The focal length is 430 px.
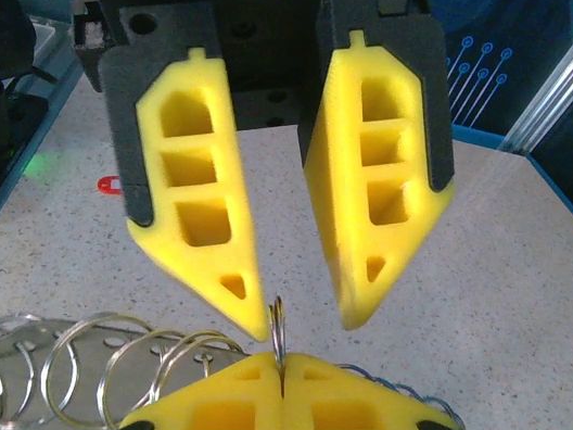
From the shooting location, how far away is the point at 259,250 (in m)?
0.39

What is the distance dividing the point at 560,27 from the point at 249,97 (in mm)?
741

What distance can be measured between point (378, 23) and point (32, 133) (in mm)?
416

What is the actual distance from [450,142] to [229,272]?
58 millimetres

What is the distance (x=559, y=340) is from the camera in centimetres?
42.3

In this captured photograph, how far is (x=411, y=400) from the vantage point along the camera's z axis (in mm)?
69

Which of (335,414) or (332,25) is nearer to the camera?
(335,414)

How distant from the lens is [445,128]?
98 mm

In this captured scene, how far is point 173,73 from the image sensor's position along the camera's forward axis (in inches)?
3.57

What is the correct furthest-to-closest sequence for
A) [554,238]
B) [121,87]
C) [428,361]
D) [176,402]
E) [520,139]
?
[520,139]
[554,238]
[428,361]
[121,87]
[176,402]

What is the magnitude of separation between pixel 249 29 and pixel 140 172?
0.05 meters

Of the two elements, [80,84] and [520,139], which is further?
[520,139]

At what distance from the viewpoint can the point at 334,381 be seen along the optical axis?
7.5 cm

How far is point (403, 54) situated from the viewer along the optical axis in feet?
0.32

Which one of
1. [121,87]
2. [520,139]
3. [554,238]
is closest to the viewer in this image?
[121,87]

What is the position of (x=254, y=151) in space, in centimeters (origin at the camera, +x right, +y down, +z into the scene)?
(-3.8, -7.6, 50.6)

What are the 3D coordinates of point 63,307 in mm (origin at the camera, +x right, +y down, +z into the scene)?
(-157, 65, 294)

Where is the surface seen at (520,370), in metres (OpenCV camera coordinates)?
(0.208, 0.138, 0.378)

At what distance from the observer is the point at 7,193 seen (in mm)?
351

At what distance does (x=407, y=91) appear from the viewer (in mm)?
97

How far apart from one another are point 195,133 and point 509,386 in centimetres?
37.4

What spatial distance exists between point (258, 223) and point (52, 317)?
197 millimetres

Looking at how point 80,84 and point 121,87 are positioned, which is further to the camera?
point 80,84
